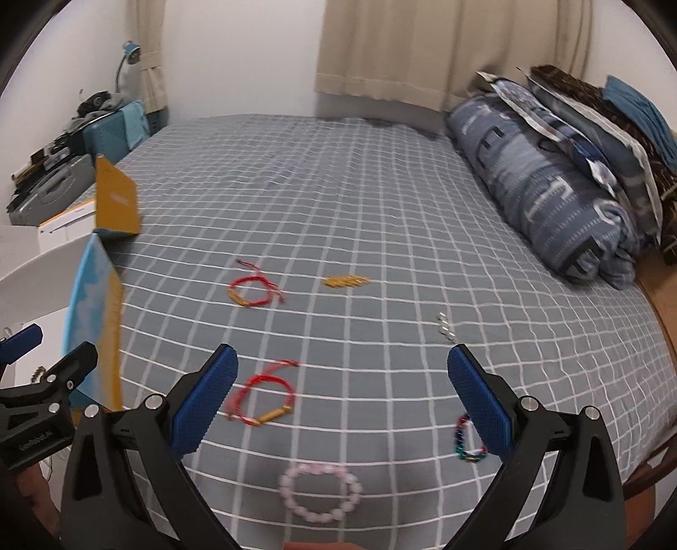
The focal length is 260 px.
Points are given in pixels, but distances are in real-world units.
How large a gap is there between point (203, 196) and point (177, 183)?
167 millimetres

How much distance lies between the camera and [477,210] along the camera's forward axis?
0.652 metres

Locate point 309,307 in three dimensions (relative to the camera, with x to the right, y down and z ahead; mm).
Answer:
(-49, 43, 346)

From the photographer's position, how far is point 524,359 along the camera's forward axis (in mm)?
299

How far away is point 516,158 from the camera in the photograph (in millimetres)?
543

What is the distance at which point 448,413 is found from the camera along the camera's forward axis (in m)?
0.253

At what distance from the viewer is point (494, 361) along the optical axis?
301mm

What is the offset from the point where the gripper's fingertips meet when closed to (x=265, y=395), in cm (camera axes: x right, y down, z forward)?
(-8.8, 9.4, 12.3)

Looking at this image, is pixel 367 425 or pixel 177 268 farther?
pixel 177 268

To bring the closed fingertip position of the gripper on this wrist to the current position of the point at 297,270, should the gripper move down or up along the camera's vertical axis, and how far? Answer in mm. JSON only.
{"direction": "up", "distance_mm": 44}

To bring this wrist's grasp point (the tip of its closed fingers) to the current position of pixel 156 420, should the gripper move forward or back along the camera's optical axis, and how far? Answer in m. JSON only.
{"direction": "back", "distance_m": 0.077}

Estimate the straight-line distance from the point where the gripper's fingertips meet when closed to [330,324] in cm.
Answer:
20.4

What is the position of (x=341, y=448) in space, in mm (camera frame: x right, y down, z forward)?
(-4, 175, 221)

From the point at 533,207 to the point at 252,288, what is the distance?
24.38 inches

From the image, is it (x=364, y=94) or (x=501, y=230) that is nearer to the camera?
(x=501, y=230)

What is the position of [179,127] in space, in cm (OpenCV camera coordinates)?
(-81.2, -72.3, 92.6)

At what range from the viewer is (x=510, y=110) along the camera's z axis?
62.5 centimetres

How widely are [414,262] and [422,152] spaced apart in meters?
0.624

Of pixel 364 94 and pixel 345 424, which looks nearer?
pixel 345 424

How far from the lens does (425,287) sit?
396mm

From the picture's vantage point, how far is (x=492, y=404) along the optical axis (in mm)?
68

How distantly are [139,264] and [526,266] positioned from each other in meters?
0.770

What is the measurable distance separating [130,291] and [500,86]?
117.0 centimetres

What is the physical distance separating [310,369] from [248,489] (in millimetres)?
155

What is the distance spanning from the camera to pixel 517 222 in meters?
0.581

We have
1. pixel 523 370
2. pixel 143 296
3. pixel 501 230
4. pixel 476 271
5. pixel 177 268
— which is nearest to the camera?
pixel 523 370

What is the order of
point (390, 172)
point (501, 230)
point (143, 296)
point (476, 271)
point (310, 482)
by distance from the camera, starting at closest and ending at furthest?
point (310, 482) < point (143, 296) < point (476, 271) < point (501, 230) < point (390, 172)
